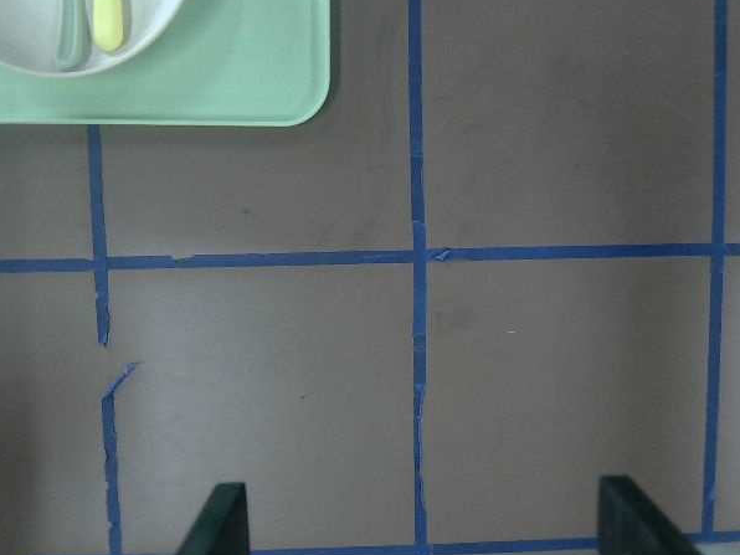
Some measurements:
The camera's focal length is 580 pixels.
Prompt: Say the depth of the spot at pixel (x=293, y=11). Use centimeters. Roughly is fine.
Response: 43

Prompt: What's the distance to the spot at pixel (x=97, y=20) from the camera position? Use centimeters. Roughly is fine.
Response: 42

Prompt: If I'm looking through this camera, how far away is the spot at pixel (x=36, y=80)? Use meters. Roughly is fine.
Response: 0.43

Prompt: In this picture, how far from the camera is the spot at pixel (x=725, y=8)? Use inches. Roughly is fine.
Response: 17

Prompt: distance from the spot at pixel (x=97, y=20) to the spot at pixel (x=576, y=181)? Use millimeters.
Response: 373

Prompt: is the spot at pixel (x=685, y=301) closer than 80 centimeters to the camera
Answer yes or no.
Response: yes

